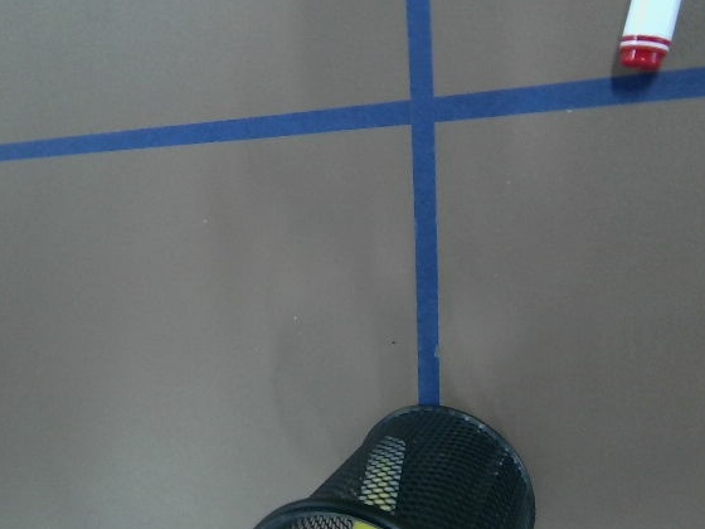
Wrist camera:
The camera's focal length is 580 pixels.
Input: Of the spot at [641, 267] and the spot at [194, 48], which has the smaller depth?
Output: the spot at [641, 267]
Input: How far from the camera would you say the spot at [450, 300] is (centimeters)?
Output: roughly 25.2 centimetres
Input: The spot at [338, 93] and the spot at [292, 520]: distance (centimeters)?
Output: roughly 17.6 centimetres
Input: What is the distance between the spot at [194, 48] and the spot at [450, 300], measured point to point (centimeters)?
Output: roughly 17.6 centimetres
